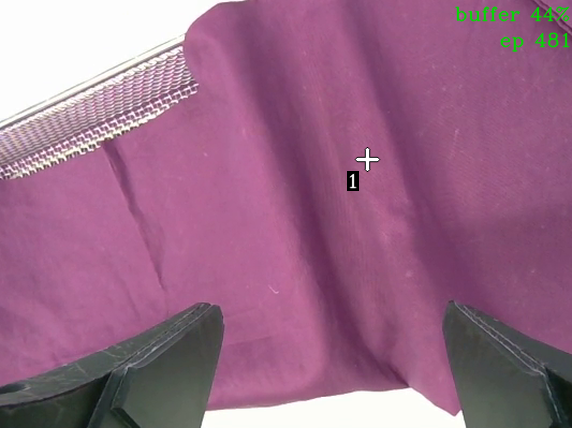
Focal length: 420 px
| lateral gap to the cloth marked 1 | 25 mm right |
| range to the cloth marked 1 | 272 mm |
